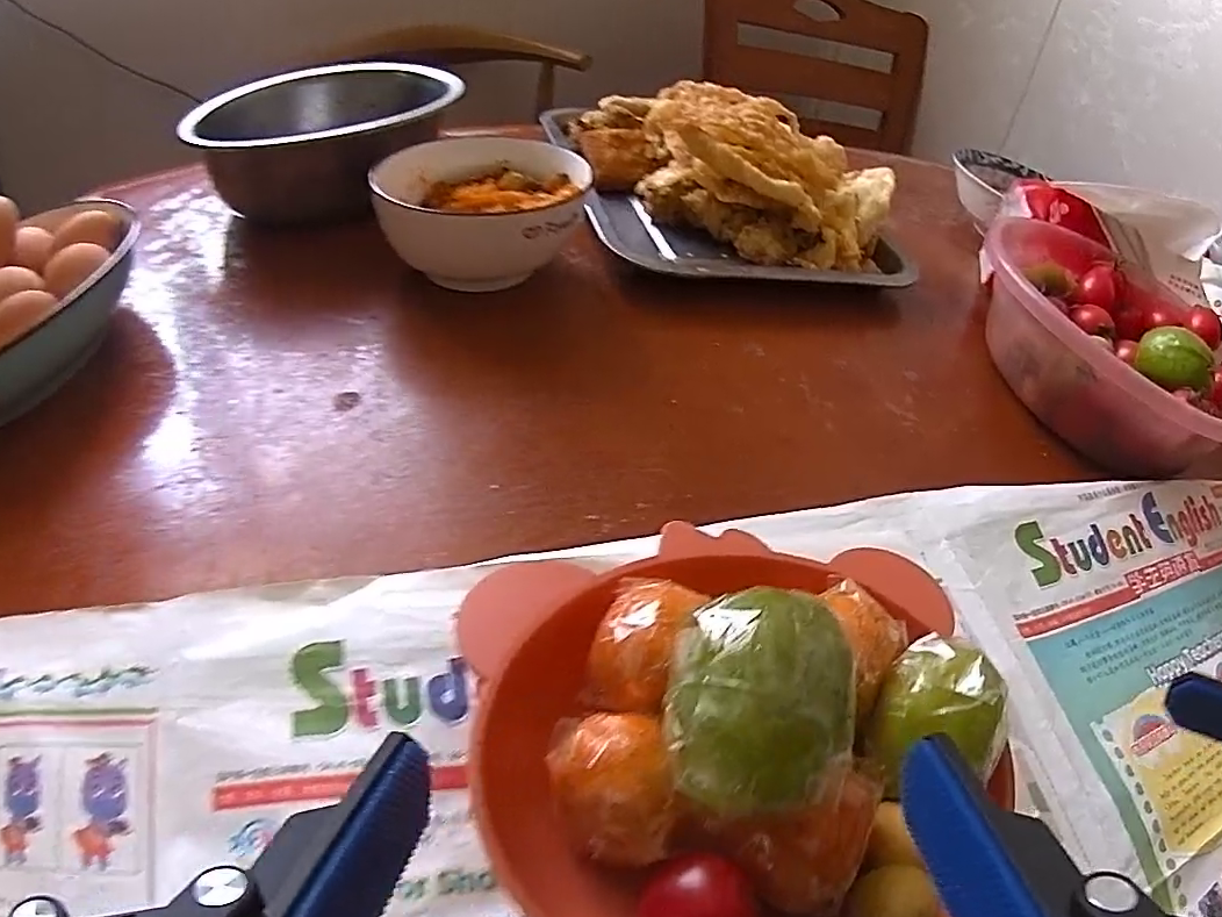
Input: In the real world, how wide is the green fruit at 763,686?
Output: 4.2 cm
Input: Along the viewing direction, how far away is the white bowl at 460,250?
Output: 30.4 cm
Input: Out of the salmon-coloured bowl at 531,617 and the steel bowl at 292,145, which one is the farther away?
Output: the steel bowl
